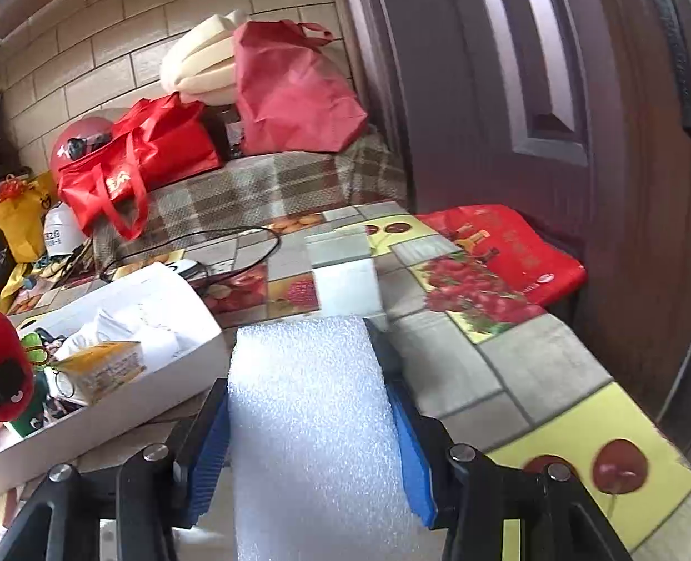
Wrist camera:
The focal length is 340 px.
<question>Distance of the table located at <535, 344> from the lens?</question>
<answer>~0.221 metres</answer>
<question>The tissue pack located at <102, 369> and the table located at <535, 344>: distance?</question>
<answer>~0.313 metres</answer>
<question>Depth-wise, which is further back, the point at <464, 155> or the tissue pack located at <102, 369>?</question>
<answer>the point at <464, 155></answer>
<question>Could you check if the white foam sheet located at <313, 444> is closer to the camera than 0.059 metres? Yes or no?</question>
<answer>no</answer>
